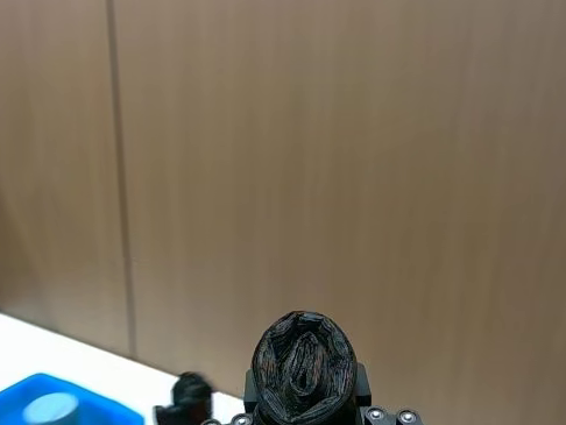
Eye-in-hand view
Estimate the camera's range to pixel x=352, y=132. Report lengths in centimetres. 47.9 cm
Where along the depth axis is pixel x=91, y=75, counting from the camera? Report lengths in centimetres. 61.6 cm
Could you figure out which of pixel x=160, y=356 and pixel x=547, y=63 is farther away? pixel x=160, y=356
How far does pixel x=19, y=43 lie from the point of view of this shot? Report lengths in centimetres. 65.9 cm
Range to pixel x=108, y=346? Report lengths in centimetres. 72.1 cm
